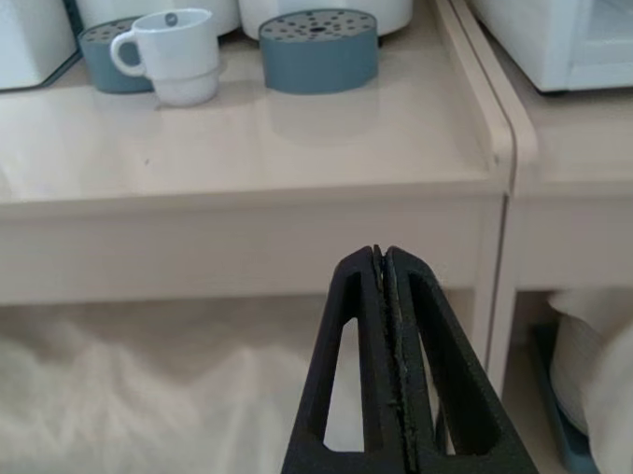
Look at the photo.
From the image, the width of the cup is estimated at ten centimetres.
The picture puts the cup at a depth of fifty-five centimetres.
